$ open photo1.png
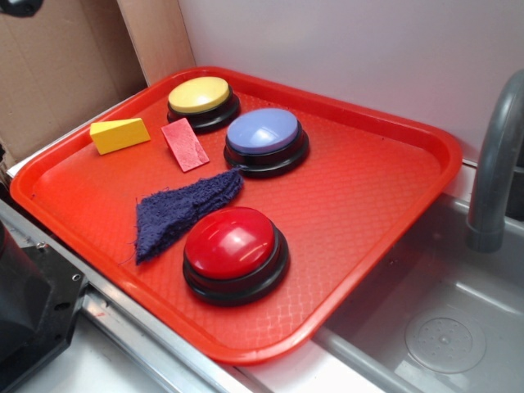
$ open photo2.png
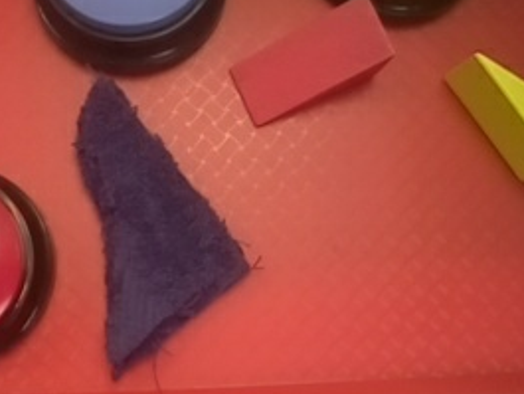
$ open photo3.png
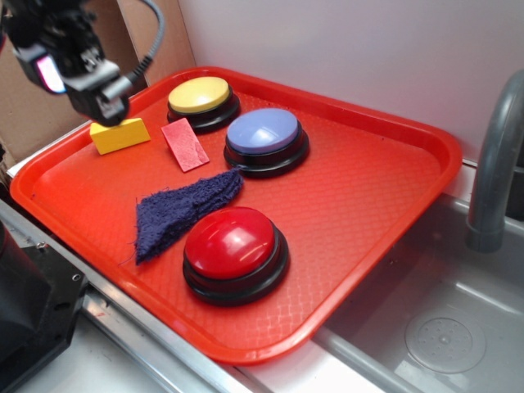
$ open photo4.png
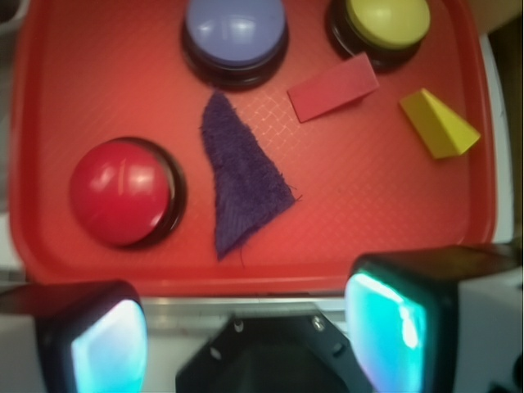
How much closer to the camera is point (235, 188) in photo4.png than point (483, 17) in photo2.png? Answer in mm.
125
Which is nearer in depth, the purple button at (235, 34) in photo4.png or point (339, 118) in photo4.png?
purple button at (235, 34) in photo4.png
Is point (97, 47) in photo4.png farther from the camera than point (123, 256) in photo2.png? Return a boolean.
false
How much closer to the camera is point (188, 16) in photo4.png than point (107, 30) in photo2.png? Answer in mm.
87
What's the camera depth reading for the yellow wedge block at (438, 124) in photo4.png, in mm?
206
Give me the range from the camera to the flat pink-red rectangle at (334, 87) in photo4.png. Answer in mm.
211
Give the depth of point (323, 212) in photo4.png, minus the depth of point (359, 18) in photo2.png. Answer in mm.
-74
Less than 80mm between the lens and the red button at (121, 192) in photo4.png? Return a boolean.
false
